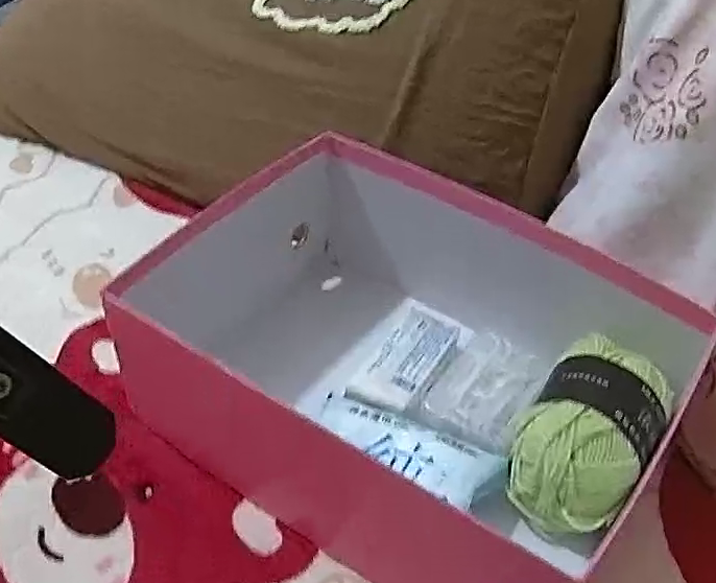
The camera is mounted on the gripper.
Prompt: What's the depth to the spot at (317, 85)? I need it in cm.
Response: 55.9 cm

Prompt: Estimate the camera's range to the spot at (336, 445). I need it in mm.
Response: 337 mm

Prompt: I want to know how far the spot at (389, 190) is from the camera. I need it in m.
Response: 0.517 m

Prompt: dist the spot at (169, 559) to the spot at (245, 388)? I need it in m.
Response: 0.117 m

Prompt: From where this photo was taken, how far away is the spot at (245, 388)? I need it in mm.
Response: 358 mm

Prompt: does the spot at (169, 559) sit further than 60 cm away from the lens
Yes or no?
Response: No

